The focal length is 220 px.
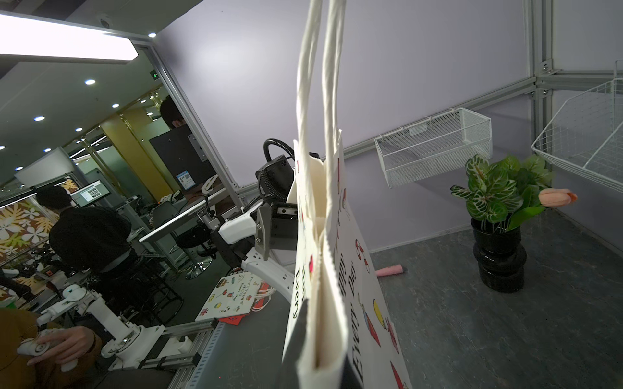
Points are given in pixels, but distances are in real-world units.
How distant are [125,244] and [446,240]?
9.162ft

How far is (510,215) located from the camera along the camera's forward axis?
19.01 inches

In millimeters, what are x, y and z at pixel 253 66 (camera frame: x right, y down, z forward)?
(-186, -359, 683)

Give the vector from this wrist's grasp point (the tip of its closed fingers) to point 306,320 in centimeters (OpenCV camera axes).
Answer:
(-0.3, -1.4, -3.0)

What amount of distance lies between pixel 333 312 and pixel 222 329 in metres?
0.961

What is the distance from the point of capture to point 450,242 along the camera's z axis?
2.409 ft

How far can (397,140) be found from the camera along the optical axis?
0.696 meters

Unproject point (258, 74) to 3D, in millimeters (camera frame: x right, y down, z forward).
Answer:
(-174, -340, 691)

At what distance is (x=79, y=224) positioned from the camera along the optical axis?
76.32 inches

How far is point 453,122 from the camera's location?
25.59 inches

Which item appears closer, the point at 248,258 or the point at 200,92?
the point at 248,258

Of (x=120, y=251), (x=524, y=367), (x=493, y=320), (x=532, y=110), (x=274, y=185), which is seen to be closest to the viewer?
(x=274, y=185)

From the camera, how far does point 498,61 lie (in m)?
0.596

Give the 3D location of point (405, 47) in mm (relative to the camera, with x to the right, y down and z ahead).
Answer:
(259, -371, 611)

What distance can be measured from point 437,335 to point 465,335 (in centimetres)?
5.9

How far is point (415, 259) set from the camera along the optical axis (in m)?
0.741

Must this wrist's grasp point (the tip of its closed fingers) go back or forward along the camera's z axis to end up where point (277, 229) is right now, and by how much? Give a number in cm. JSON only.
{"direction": "forward", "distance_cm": 25.2}

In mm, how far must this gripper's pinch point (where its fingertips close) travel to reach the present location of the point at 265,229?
244

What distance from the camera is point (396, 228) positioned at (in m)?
0.825

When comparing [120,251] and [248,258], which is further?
[120,251]

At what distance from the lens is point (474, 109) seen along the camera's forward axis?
2.087 ft

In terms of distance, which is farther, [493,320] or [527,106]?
[527,106]

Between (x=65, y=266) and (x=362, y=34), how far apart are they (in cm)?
311.7

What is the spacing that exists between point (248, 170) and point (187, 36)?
0.434 meters

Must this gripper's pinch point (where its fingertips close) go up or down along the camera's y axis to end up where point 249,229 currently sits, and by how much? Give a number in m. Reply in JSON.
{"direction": "down", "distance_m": 0.037}

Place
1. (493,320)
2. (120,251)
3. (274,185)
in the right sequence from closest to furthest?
(274,185)
(493,320)
(120,251)

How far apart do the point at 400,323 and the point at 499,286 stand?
0.259 meters
